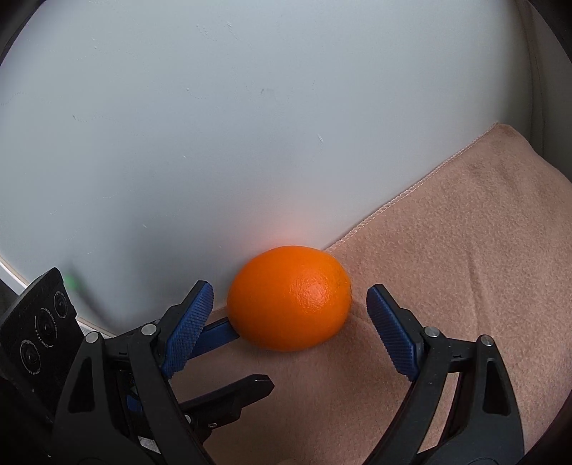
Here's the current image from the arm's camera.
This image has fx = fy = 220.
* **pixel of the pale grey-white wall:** (250, 125)
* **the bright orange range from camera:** 0.128 m
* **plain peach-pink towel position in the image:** (464, 286)
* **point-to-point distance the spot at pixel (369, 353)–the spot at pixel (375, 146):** 0.156 m
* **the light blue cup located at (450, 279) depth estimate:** No light blue cup in view
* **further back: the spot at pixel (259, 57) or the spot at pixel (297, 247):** The spot at pixel (297, 247)
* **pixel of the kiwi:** No kiwi visible
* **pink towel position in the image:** (446, 286)
